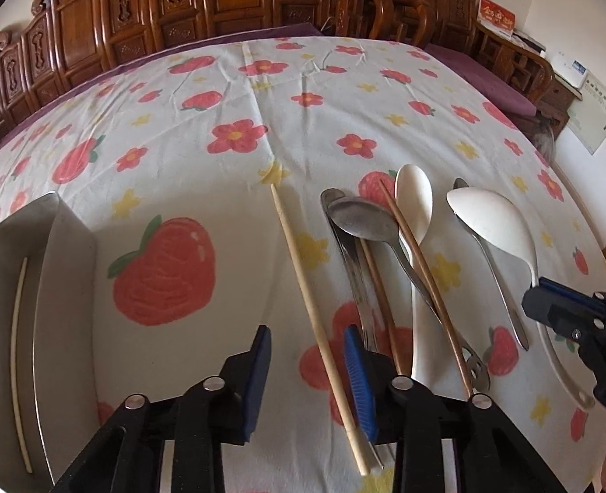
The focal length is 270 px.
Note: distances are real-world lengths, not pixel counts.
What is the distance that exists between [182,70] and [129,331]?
0.398m

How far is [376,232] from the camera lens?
0.160m

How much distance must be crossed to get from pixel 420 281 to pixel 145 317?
0.555 ft

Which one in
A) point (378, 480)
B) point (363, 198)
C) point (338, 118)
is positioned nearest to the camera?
point (378, 480)

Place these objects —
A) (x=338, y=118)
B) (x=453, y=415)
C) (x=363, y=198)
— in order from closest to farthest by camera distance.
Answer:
(x=453, y=415)
(x=363, y=198)
(x=338, y=118)

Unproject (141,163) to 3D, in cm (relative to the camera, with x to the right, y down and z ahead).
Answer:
(-15.2, -8.1, 21.2)

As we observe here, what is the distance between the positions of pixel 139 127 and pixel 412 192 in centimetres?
29.2

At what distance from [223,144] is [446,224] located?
19.9 cm

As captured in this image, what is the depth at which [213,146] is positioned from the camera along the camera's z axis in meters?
0.221

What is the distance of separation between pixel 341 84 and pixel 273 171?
0.187m

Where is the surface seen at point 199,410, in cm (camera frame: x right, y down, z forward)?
(-2.9, 4.5, 6.0)

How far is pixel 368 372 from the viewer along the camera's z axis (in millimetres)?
82

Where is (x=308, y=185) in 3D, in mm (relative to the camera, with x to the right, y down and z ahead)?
(4, -45, 197)

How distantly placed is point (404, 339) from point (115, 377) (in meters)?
0.176

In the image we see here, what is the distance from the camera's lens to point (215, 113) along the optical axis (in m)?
0.252

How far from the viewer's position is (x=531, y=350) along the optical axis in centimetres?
13.3

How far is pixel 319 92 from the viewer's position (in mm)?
280

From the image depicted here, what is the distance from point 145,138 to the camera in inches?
9.21

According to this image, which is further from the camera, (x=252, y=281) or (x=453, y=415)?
(x=252, y=281)

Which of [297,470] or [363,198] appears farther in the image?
[363,198]

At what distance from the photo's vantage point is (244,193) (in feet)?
0.629

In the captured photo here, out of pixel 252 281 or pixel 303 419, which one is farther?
pixel 252 281

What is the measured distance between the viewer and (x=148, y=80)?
1.061 ft
